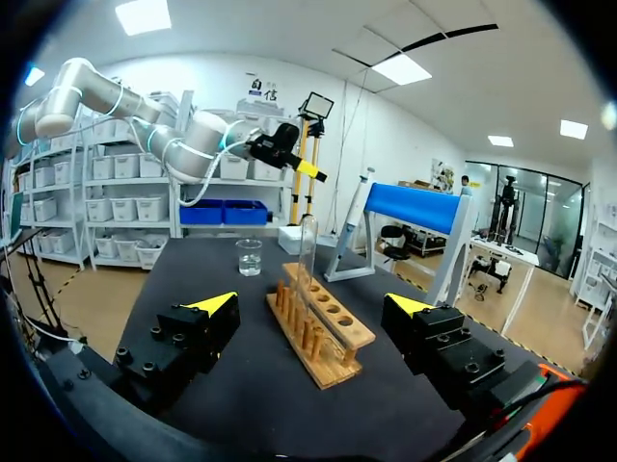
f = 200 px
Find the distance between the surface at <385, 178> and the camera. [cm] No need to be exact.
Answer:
Around 323 centimetres.
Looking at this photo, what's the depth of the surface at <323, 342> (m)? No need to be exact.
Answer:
I'd say 0.29 metres.
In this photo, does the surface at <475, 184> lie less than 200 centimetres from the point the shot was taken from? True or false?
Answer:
False
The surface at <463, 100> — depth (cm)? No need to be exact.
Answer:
Estimated at 204 centimetres.
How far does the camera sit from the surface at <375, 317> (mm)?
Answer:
Approximately 379 millimetres.
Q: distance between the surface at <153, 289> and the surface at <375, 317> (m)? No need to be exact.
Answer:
About 0.50 metres, straight-line.
